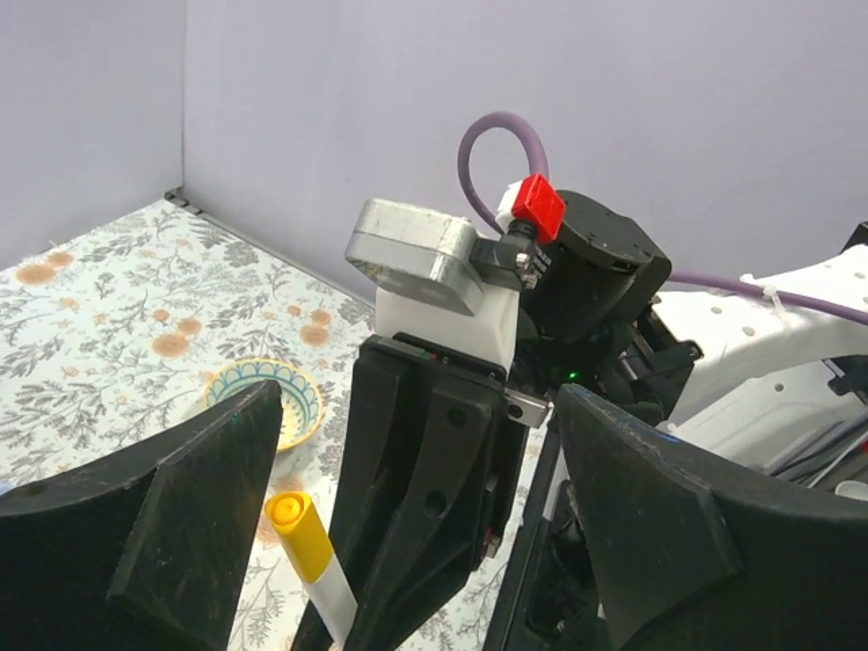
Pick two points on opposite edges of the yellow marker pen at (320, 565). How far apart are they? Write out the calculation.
True span ≈ 1.2 cm
Opposite edges: (298, 576), (335, 558)
Apparent span = √((335 - 298)² + (576 - 558)²) = 41 px
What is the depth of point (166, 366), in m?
0.624
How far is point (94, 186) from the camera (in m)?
0.743
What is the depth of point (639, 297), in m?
0.269
